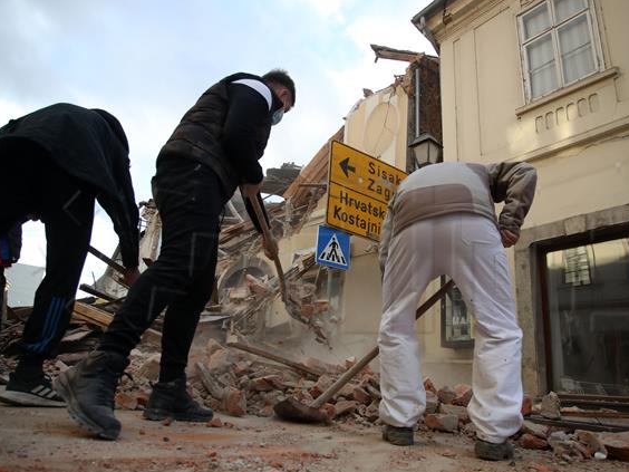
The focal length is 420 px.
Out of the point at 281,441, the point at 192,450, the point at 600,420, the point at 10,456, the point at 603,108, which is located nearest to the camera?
the point at 10,456

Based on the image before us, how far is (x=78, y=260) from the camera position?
2247 millimetres

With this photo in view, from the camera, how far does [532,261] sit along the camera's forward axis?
4.99 meters

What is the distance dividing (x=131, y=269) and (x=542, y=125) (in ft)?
16.9

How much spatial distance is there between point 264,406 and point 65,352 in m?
2.97

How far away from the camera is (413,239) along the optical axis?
7.49 feet

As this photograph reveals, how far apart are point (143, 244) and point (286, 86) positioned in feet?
54.7

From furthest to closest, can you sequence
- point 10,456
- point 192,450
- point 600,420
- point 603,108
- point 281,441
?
point 603,108 > point 600,420 > point 281,441 > point 192,450 > point 10,456

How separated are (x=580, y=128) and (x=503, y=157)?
98 cm

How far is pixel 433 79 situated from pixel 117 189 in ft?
26.4

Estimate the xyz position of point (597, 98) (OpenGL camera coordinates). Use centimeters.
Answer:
(334, 161, -484)

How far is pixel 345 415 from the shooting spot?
115 inches

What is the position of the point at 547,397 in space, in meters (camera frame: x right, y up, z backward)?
(1.84, -1.28, -3.13)

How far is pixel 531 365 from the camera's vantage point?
15.1 feet

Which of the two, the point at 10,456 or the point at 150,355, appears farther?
the point at 150,355

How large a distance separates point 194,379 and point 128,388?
496 mm

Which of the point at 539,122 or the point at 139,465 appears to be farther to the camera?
the point at 539,122

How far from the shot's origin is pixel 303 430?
2383 mm

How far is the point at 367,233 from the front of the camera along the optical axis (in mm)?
5935

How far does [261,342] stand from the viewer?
313 inches

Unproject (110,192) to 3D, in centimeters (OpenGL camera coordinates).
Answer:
(-95, 20, -203)

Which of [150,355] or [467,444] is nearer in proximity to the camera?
[467,444]

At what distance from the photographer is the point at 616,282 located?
4443 millimetres
